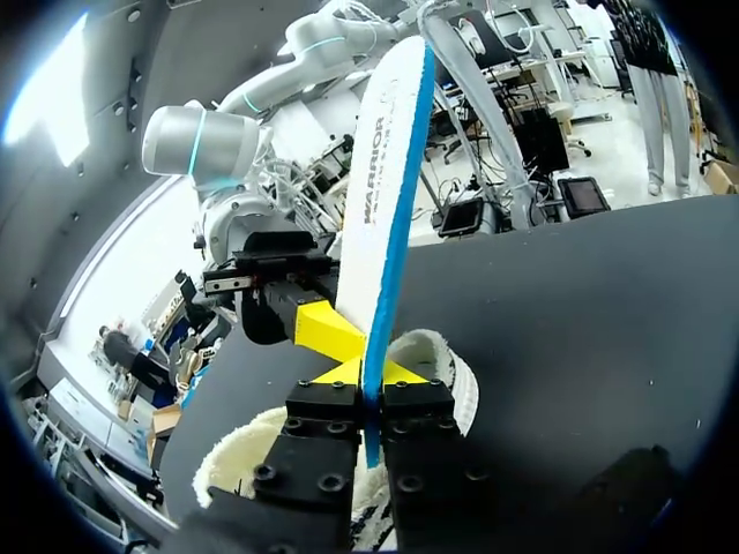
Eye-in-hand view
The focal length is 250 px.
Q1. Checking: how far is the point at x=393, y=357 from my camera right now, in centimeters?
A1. 17.1 centimeters

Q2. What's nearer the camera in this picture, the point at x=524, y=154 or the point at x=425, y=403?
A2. the point at x=425, y=403

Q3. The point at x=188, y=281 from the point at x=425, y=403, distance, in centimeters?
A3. 382.6 centimeters

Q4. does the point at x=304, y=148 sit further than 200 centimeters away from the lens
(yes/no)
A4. yes

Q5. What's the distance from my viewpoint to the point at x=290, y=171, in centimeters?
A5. 163.7 centimeters

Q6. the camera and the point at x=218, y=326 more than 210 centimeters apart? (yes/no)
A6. no

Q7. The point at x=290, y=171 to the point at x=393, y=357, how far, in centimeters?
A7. 178.3 centimeters

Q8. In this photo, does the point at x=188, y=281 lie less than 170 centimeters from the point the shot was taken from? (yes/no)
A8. no

